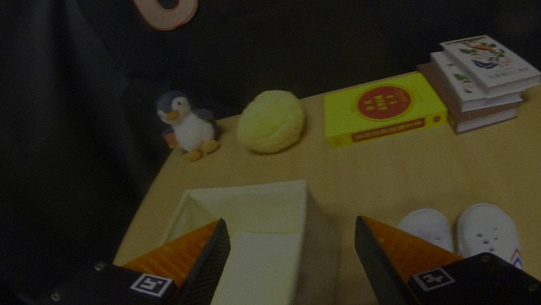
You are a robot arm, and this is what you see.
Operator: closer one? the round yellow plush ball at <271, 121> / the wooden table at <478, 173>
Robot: The wooden table is nearer the lens.
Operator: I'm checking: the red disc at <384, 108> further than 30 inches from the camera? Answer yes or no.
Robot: no
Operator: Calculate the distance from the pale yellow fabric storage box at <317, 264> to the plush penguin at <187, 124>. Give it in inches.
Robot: About 23 inches.
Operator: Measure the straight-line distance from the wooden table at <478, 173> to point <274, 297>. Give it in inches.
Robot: approx 16 inches
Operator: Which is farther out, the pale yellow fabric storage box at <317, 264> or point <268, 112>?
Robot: The more distant is point <268, 112>.
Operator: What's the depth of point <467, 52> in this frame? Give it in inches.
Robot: Point <467, 52> sits about 17 inches away.
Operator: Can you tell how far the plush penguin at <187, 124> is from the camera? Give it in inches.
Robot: 27 inches, roughly.
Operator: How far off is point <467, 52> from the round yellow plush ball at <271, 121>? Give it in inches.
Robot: The distance is about 21 inches.
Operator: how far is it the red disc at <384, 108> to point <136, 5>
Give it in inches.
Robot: About 38 inches, straight-line.
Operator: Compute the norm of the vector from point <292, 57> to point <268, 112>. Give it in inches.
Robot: It's about 13 inches.
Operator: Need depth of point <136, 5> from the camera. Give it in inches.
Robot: I'd say 28 inches.
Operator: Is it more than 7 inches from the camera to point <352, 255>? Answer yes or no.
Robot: yes
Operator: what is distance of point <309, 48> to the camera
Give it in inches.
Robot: About 28 inches.
